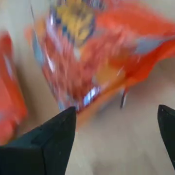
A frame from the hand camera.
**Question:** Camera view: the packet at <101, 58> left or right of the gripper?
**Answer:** left

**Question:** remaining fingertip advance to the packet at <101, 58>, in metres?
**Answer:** 0.023 metres

